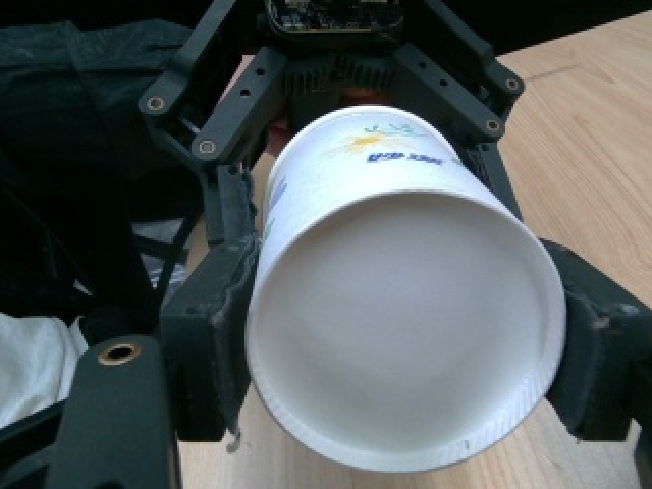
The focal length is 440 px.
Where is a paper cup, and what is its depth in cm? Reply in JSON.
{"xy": [406, 331], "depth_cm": 7.7}
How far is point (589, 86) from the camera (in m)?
0.41
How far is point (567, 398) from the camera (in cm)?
7.9
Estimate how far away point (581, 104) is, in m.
0.39
